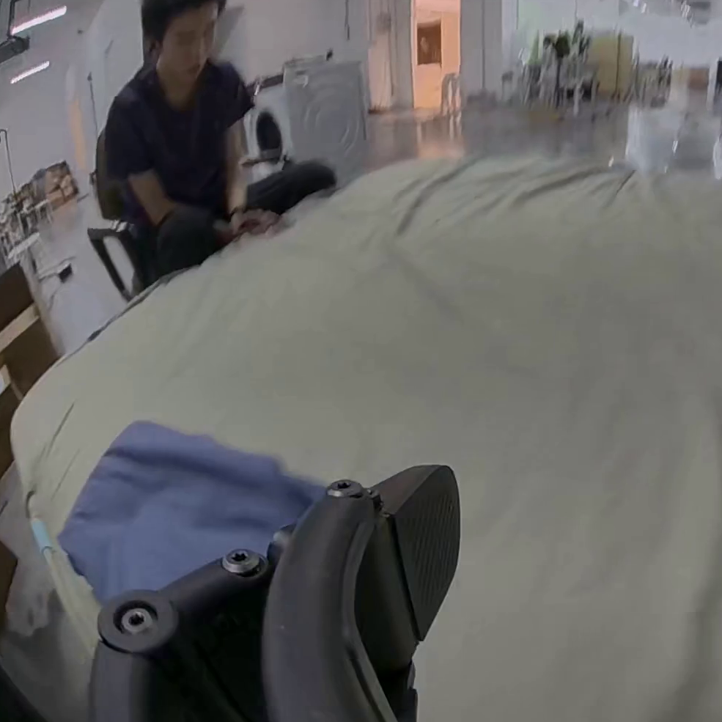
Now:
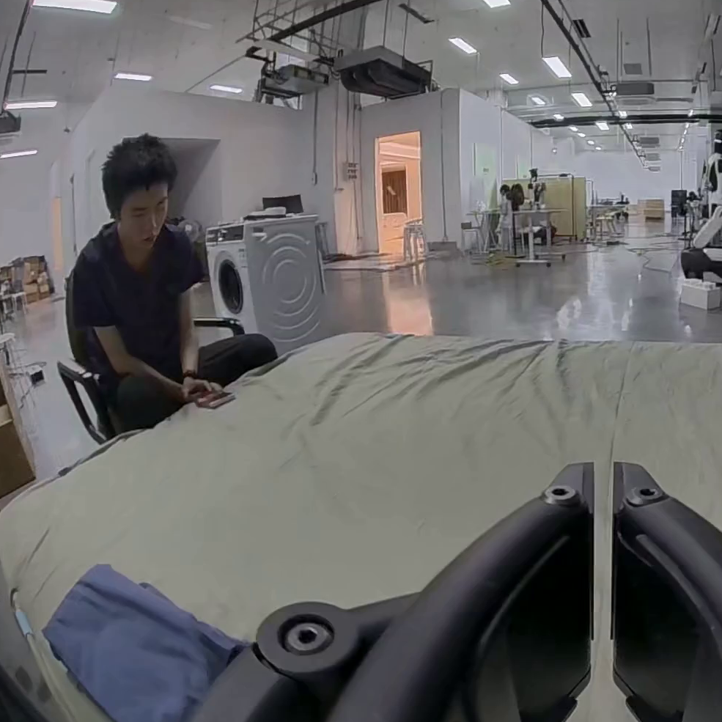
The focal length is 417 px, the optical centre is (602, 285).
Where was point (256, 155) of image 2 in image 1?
[283, 16]
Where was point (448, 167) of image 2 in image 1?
[489, 17]
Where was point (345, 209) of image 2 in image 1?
[379, 62]
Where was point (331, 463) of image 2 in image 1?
[428, 270]
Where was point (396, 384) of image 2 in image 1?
[482, 197]
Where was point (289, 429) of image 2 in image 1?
[368, 242]
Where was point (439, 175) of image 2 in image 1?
[479, 26]
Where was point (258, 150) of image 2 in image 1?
[286, 10]
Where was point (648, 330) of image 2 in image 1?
hidden
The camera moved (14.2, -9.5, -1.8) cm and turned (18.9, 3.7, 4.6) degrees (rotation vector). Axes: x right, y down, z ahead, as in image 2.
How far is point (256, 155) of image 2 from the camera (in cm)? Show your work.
In image 1: (283, 16)
Lens distortion: too large to triangulate
Depth: about 517.9 cm
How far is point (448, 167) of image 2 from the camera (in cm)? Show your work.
In image 1: (489, 17)
Lens distortion: too large to triangulate
Depth: about 674.0 cm
